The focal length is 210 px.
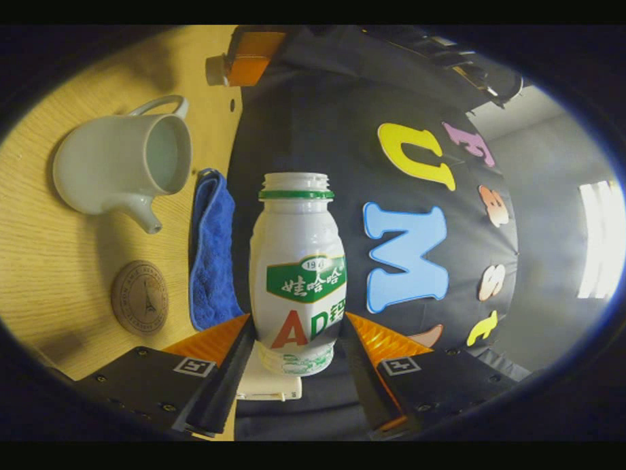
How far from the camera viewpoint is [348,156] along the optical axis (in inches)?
22.03

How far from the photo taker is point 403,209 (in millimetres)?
587

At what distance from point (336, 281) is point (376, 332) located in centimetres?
4.6

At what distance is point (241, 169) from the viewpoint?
1.658 feet

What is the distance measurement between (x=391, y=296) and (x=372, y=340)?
0.538m

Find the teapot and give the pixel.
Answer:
(124, 167)

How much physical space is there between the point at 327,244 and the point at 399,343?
7.8cm

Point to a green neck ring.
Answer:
[296,195]

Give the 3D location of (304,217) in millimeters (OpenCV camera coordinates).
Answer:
(-4, -10, 105)

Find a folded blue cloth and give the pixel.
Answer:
(212, 254)

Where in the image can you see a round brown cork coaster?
(141, 297)

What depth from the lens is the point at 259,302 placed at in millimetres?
109

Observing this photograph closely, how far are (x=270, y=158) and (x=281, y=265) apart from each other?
498 mm

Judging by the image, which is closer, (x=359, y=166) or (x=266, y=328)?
(x=266, y=328)

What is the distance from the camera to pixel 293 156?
1.737ft

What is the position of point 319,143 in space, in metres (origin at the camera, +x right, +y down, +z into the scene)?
(0.028, -0.305, 0.544)

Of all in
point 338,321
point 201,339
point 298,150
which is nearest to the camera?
point 201,339

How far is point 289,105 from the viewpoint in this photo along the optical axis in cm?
53.7

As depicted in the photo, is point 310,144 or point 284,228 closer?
point 284,228

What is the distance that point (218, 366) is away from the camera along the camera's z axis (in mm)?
66

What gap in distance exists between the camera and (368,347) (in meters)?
0.091
